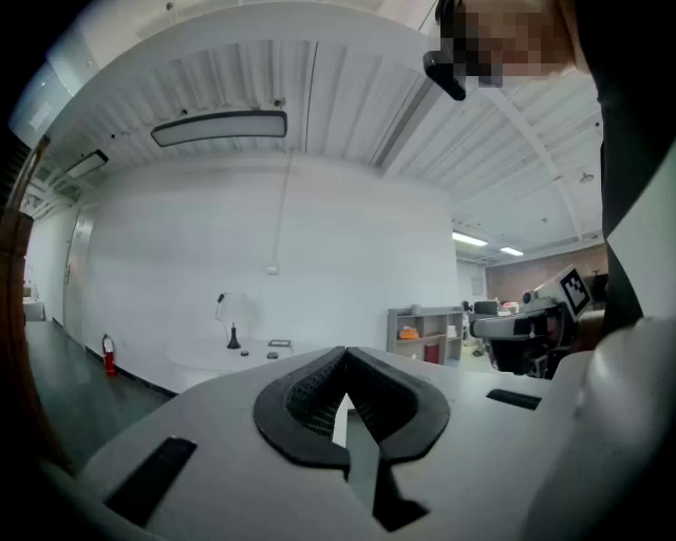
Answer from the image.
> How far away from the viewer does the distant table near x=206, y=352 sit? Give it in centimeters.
77.0 cm
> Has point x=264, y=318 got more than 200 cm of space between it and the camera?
No
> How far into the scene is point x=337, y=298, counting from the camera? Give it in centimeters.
140.8 cm
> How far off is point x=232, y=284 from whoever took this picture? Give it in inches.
48.3 in
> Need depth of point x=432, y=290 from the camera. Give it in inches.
65.6 in
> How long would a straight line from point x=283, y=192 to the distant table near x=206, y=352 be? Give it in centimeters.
147.9 cm
